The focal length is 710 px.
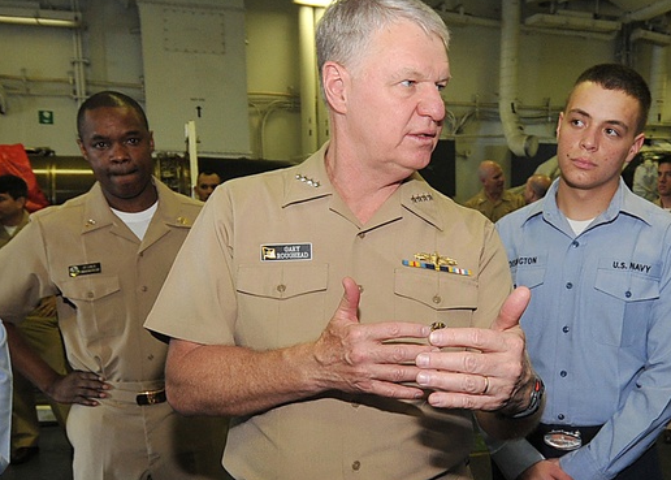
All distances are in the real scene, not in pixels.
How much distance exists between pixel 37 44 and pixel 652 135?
886 cm

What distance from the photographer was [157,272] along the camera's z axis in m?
2.68

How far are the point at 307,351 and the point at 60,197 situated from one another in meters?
7.13

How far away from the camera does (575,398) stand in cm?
209

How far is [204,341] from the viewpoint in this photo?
61.7 inches

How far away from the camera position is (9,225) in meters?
5.88

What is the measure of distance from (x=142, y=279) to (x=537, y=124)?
33.2 feet

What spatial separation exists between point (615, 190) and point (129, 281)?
1.71 metres

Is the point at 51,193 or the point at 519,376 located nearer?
the point at 519,376

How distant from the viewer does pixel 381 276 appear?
5.38 ft

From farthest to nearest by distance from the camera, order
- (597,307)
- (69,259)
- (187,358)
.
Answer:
(69,259) → (597,307) → (187,358)

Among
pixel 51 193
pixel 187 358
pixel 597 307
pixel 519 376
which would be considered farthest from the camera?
pixel 51 193

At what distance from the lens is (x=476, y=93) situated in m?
11.5

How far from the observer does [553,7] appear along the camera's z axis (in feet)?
36.3

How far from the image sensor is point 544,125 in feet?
38.3

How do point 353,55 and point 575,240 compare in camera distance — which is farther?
point 575,240

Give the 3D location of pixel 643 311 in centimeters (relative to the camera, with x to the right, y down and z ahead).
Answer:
(93, 22, 210)

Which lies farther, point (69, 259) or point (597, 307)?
point (69, 259)

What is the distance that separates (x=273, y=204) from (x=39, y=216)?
55.0 inches

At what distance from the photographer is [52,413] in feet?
20.1

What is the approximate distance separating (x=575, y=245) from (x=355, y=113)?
0.95 meters

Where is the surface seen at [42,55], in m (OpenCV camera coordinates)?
(-3.87, -2.41, 10.02)

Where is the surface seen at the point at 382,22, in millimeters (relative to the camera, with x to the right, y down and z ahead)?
(106, -468, 1607)
